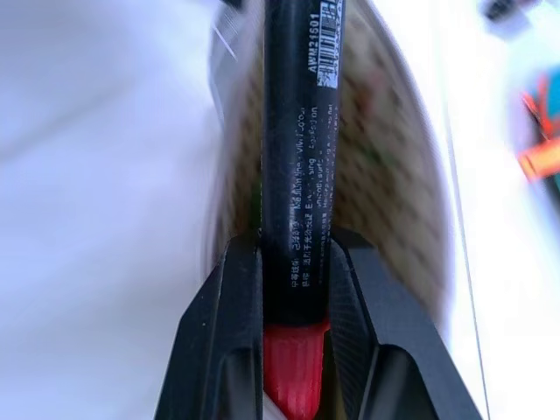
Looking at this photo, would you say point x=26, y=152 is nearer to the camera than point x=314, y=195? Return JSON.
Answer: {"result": false}
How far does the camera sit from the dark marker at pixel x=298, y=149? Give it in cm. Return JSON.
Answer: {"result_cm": 7.8}
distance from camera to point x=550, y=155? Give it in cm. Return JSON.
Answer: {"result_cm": 35.7}
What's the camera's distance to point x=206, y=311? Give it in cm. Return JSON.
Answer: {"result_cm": 6.4}
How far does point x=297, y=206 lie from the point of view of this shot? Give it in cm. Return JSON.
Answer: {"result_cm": 8.1}
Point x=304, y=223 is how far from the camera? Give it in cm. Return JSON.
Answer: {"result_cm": 8.2}
